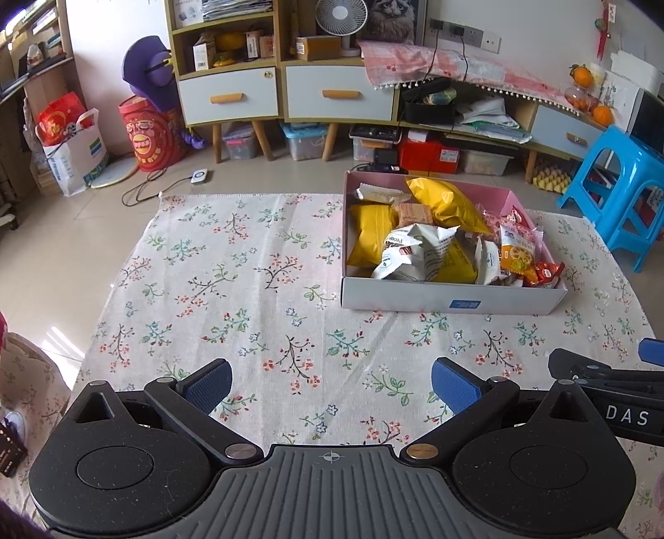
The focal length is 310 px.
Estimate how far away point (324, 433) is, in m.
0.24
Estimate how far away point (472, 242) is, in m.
0.34
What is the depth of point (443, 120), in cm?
94.3
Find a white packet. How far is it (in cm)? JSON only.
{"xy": [369, 193], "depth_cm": 35.5}
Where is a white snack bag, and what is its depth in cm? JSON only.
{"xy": [416, 249], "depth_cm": 25.9}
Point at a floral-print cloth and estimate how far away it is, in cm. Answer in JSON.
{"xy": [390, 64], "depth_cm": 81.1}
